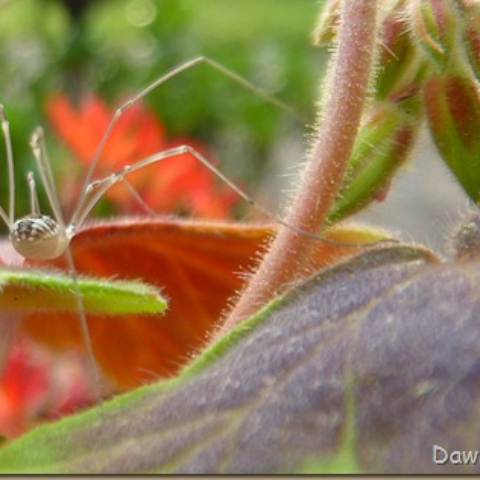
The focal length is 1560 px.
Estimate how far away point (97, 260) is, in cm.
16.4
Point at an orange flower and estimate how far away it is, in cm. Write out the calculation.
Location: (135, 148)
Edges: (47, 102), (228, 213)
Apparent span = sqrt((228 - 47)^2 + (213 - 102)^2) = 212 px
Physical span: about 3.8 cm
Depth = focal length * physical span / apparent span = 1560 * 3.8 / 212 = 28.0 cm
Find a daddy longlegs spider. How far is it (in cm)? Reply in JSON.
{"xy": [53, 227], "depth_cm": 16.8}
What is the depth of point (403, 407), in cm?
11.1
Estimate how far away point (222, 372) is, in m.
0.12
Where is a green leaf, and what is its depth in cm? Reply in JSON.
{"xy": [356, 368], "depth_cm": 11.3}
